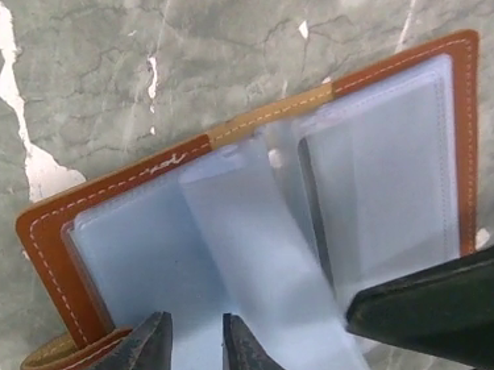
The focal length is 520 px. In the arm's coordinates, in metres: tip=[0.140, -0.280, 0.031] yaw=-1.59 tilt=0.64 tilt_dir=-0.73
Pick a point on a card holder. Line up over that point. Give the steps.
Card holder: at (353, 169)
Where the gripper would land: (187, 294)
Gap right in the picture ~ 0.065 m
Gap up in the picture ~ 0.035 m
Picture right, in the arm's axes = (cos(yaw), sin(yaw)) = (cos(-1.59), sin(-1.59)) = (-0.019, -1.000)
Picture up, in the arm's axes = (-sin(yaw), cos(yaw)) = (1.000, -0.019)
Move = gap right * picture right + gap up * picture up = 0.065 * (-0.019, -1.000) + 0.035 * (1.000, -0.019) = (0.034, -0.066) m
Target = tip + move = (0.140, -0.280) + (0.034, -0.066) = (0.174, -0.346) m
Length of the move = sqrt(0.034**2 + (-0.066)**2) = 0.074 m
Lined up before the move (within 0.02 m)? 0.074 >= 0.02, so no
